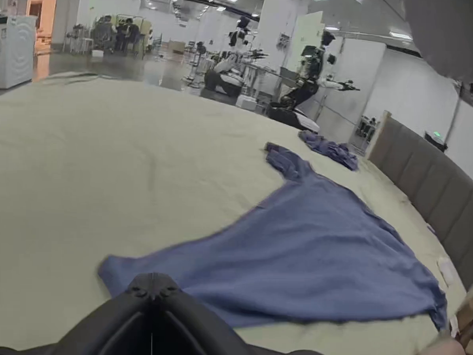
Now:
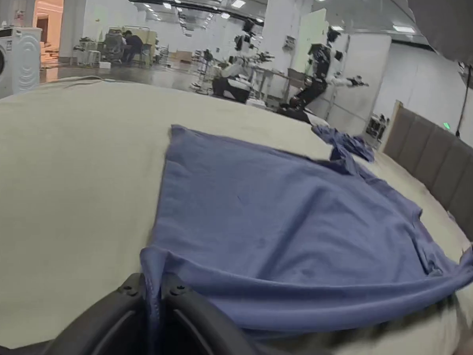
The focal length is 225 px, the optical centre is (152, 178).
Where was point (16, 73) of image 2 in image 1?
[9, 60]
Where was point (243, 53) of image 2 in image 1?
[236, 49]
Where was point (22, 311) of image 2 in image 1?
[61, 310]
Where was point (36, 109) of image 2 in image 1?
[38, 110]
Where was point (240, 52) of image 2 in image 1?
[233, 48]
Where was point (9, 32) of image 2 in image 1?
[4, 20]
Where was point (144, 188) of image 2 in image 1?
[148, 200]
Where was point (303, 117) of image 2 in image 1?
[293, 119]
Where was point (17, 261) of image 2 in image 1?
[50, 268]
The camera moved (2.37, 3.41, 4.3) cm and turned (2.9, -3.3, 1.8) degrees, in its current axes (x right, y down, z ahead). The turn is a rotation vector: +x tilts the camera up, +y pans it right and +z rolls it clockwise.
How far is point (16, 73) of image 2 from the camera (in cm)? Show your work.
Match in image 1: (9, 60)
Lens distortion: too large to triangulate
Depth ≈ 200.6 cm
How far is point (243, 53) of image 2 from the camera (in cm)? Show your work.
Match in image 1: (236, 49)
Lens distortion: too large to triangulate
Depth ≈ 340.7 cm
